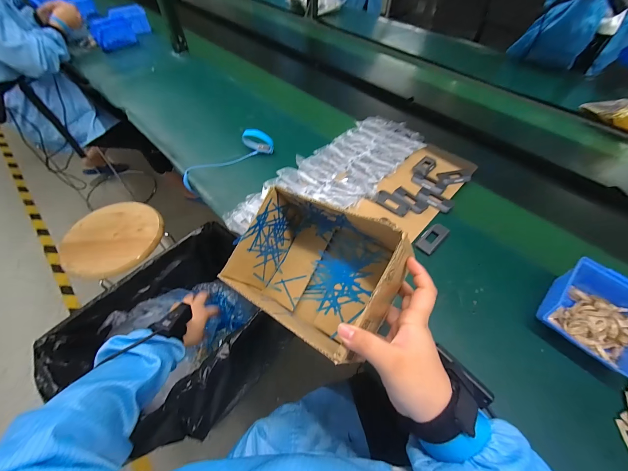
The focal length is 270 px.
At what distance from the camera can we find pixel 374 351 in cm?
23.5

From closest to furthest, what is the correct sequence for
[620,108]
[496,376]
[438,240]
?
[496,376]
[438,240]
[620,108]

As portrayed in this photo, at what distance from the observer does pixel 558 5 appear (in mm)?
938

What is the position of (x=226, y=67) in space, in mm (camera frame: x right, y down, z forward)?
(-298, -576, 909)

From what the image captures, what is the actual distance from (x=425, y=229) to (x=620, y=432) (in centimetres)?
36.5

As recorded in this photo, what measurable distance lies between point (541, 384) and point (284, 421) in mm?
395

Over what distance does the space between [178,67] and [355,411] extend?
3.692 feet

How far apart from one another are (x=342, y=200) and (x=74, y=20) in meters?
1.152

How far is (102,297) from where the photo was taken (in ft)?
1.952

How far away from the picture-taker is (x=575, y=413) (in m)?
0.358

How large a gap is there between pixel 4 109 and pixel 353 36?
1388mm

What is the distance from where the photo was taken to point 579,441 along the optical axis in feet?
1.126

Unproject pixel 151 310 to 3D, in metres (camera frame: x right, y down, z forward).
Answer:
(-0.397, 0.182, 0.647)

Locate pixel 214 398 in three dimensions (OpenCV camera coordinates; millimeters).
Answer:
(-195, 320, 523)

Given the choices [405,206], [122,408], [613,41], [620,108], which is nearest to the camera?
[122,408]

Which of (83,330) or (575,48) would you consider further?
(575,48)

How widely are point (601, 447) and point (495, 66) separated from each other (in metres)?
1.476

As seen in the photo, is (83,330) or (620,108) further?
(620,108)

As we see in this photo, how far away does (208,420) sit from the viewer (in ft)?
1.688

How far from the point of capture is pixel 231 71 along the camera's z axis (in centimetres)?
89.2

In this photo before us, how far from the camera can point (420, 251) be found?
0.495 m

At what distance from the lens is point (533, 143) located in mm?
842

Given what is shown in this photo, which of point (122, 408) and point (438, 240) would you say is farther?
point (438, 240)
